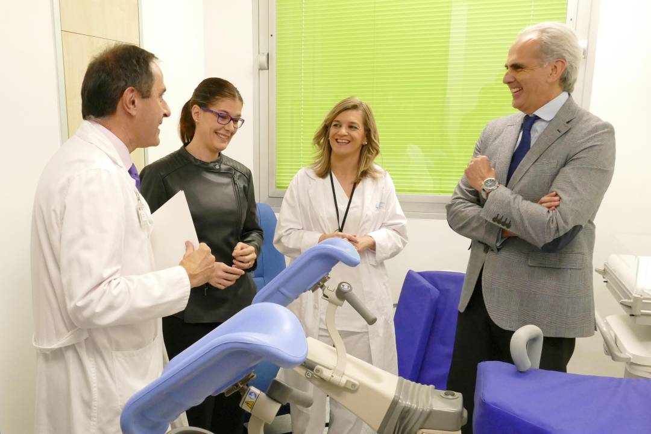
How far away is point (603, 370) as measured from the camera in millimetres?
2779

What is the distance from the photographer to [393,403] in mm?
959

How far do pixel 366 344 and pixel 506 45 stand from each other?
1.94 m

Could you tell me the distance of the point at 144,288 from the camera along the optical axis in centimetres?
112

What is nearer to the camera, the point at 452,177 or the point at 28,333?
the point at 28,333

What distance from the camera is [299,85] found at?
3252mm

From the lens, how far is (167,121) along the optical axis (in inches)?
112

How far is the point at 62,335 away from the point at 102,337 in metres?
0.09

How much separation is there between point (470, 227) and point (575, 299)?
0.40 metres

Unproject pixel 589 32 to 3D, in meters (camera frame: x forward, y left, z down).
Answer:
(2.69, -1.46, -1.02)

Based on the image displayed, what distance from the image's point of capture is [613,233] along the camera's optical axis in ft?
8.96

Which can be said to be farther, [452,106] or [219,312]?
[452,106]

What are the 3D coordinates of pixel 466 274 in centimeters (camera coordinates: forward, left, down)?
(181, -52, 22)

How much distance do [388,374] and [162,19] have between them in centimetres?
246

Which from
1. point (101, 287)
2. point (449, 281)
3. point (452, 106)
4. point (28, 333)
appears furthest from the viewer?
point (452, 106)

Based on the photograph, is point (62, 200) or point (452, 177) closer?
point (62, 200)

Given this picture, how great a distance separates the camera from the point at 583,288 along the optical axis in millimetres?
1570

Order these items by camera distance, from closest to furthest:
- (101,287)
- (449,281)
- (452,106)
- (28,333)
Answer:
1. (101,287)
2. (28,333)
3. (449,281)
4. (452,106)

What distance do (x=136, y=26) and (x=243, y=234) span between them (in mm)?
1304

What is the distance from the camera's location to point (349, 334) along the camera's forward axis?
7.08ft

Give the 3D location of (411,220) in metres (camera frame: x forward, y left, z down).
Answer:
(3.03, -0.54, 0.02)

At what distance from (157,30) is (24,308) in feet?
5.42

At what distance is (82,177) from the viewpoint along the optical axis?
3.55 feet
